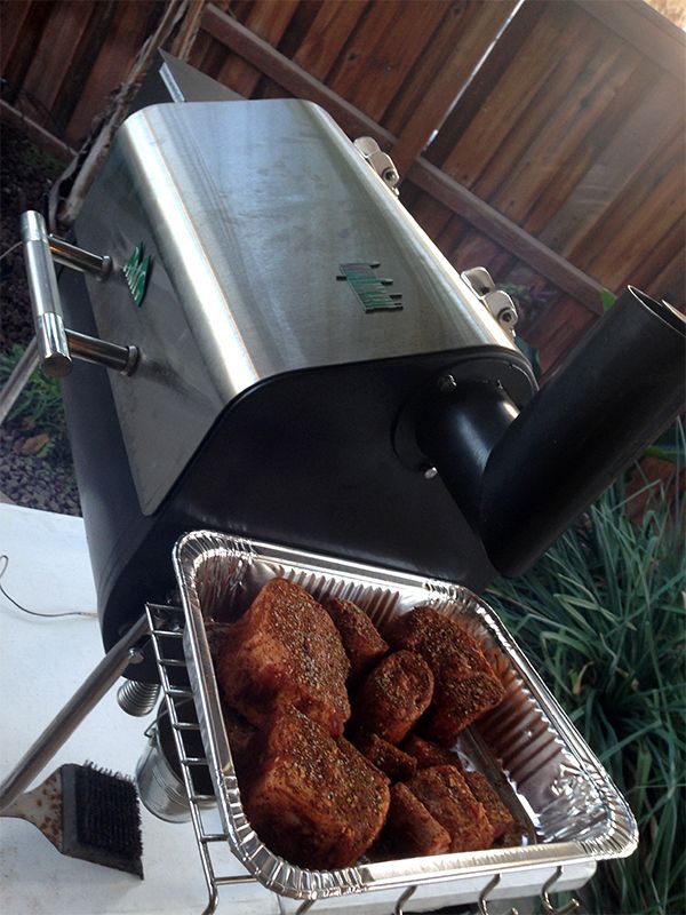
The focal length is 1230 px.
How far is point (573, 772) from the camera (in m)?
0.863
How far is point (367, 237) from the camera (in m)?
0.996
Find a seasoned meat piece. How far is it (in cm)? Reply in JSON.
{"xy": [313, 795], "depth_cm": 74.6}
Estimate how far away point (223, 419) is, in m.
0.821
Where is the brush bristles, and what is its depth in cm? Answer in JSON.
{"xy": [101, 818], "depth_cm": 92.2}
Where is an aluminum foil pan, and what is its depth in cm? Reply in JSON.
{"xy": [493, 744], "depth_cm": 91.3}
